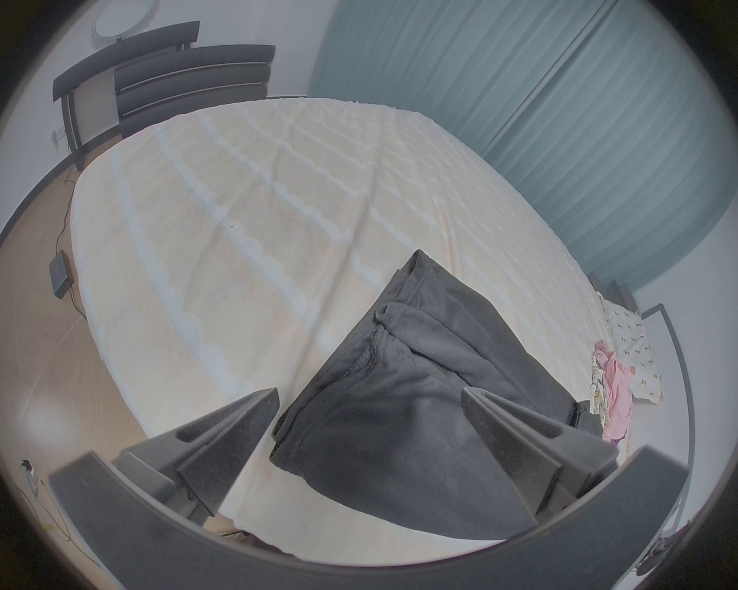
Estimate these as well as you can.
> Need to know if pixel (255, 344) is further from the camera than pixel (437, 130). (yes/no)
no
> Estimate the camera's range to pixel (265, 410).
approximately 3.1 in
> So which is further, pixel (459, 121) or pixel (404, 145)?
pixel (459, 121)
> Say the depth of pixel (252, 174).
approximately 7.8 in
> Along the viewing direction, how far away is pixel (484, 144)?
approximately 40.0 in
